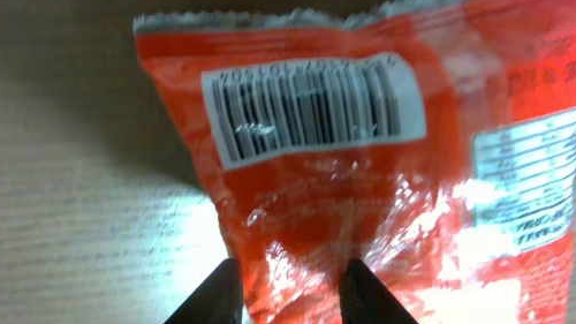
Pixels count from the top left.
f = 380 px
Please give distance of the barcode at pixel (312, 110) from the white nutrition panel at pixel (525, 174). ~0.054 m
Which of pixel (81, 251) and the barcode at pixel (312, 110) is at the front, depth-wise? the barcode at pixel (312, 110)
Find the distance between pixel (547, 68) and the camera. ~0.085 m
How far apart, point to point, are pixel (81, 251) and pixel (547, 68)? ~0.135 m
